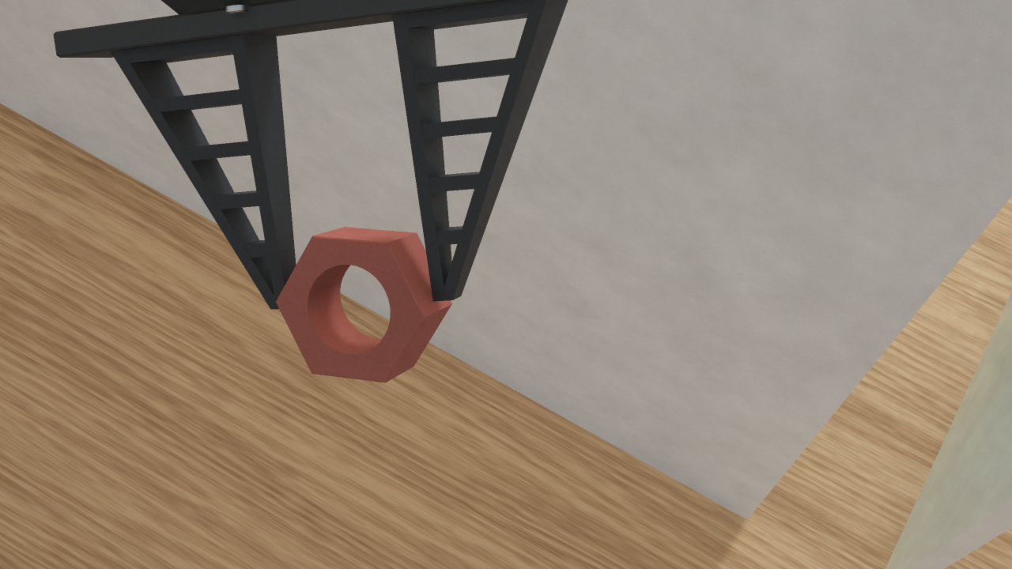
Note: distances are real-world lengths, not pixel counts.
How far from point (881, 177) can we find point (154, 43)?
1.868 feet

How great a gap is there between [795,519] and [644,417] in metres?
0.232

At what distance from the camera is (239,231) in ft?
0.996

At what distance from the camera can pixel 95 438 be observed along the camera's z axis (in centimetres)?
142.4

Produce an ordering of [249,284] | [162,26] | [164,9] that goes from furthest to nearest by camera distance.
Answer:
[249,284], [164,9], [162,26]

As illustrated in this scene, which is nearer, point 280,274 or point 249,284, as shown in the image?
point 280,274

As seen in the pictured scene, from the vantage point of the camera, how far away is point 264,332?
148.1cm

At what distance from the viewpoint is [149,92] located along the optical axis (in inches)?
11.81

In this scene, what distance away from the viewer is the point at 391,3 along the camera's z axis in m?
0.273

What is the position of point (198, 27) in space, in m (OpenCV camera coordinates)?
(-0.069, -0.058, 0.289)

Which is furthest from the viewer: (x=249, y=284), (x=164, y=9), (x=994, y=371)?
(x=249, y=284)

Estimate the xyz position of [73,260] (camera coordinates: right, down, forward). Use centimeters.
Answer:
(-50.6, -2.8, 151.1)

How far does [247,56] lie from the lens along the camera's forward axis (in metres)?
0.290

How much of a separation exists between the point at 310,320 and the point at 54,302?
128.5 centimetres

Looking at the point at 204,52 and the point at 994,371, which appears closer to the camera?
the point at 204,52

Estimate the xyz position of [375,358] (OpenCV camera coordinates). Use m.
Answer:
(-0.029, 0.017, 0.290)

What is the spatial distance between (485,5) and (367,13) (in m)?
0.026

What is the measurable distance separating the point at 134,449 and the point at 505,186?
2.004 ft

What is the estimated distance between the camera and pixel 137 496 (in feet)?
4.588

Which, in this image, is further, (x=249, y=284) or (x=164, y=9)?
(x=249, y=284)

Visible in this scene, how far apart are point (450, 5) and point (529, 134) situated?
0.691 metres

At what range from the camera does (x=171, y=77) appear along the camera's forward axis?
12.29 inches

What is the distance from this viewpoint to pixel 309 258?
0.957 ft
